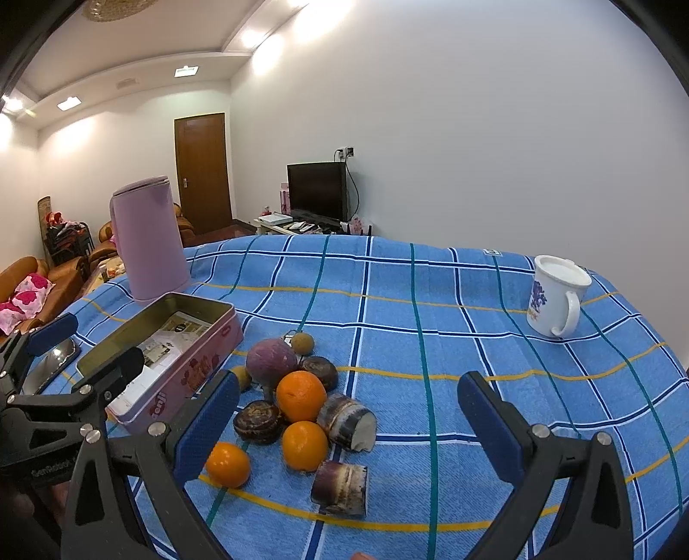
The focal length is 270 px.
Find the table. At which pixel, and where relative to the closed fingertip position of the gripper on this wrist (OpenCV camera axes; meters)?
[431,301], offset (0.132, -0.028, 0.277)

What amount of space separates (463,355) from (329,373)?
0.530ft

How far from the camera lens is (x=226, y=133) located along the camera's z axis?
11.513ft

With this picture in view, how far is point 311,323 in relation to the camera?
357 millimetres

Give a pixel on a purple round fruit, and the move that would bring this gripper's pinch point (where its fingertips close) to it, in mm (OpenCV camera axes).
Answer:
[271,361], offset (-70, 22, 100)

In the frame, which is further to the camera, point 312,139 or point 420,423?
point 312,139

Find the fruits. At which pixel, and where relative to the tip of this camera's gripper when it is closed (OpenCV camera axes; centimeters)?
(297,401), offset (-4.1, 4.7, 6.7)

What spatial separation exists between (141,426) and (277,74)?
3278mm

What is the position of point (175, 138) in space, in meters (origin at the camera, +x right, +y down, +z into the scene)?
(-2.728, -2.512, 2.984)

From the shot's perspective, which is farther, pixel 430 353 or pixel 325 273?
pixel 325 273

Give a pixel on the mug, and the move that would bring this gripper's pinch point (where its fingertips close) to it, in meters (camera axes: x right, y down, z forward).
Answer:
[556,301], offset (0.287, -0.029, 0.153)

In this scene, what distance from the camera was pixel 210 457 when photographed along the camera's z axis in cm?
14.9

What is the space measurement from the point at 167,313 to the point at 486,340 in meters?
0.47

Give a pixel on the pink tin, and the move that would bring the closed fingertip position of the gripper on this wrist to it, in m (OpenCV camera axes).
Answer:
[181, 371], offset (-0.168, 0.039, 0.092)

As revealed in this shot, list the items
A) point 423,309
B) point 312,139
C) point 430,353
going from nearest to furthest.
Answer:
point 430,353 < point 423,309 < point 312,139

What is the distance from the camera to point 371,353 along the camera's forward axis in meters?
0.30

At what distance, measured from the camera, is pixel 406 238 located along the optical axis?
5.481 feet

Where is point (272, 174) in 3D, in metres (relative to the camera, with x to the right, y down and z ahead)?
(-0.861, -1.405, 2.741)

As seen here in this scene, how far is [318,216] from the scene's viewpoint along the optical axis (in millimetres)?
2098

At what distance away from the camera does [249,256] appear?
0.48 metres

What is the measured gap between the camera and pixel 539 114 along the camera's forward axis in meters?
0.76

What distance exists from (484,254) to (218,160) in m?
4.57
